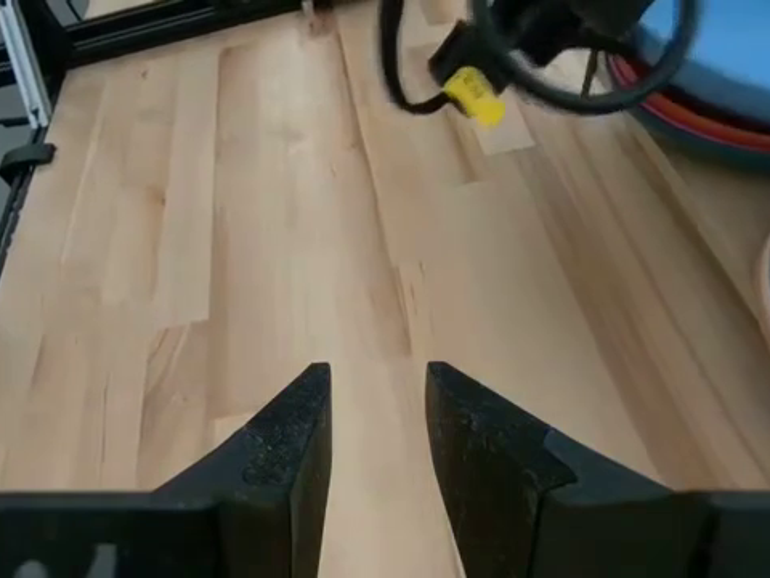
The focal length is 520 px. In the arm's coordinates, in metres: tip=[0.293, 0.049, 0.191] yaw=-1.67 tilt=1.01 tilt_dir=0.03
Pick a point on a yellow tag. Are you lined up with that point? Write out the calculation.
Yellow tag: at (469, 87)
Going straight down, the gripper lands at: (433, 556)
Error right in the picture: about 0.046 m
Error up in the picture: about 0.200 m
Picture right, in the arm's axes = (cos(yaw), sin(yaw)) = (cos(-1.67), sin(-1.67)) = (-0.099, -0.995)
Picture up, in the arm's axes = (-sin(yaw), cos(yaw)) = (0.995, -0.099)
Move = error right * picture right + error up * picture up = 0.046 * (-0.099, -0.995) + 0.200 * (0.995, -0.099) = (0.194, -0.066) m
Goal = tip + move = (0.293, 0.049) + (0.194, -0.066) = (0.487, -0.017) m
Length of the move = sqrt(0.194^2 + (-0.066)^2) = 0.205 m
Lined up (within 0.02 m)? 0.205 >= 0.02, so no
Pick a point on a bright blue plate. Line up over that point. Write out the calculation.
Bright blue plate: at (767, 65)
Going straight down, the gripper lands at: (433, 556)
Error right in the picture: about 0.231 m
Error up in the picture: about 0.246 m
Picture right, in the arm's axes = (cos(yaw), sin(yaw)) = (cos(-1.67), sin(-1.67)) = (-0.099, -0.995)
Picture up, in the arm's axes = (-sin(yaw), cos(yaw)) = (0.995, -0.099)
Move = error right * picture right + error up * picture up = 0.231 * (-0.099, -0.995) + 0.246 * (0.995, -0.099) = (0.222, -0.254) m
Goal = tip + move = (0.293, 0.049) + (0.222, -0.254) = (0.515, -0.205) m
Length of the move = sqrt(0.222^2 + (-0.254)^2) = 0.337 m
Lined up before the move (within 0.02 m)? 0.337 >= 0.02, so no
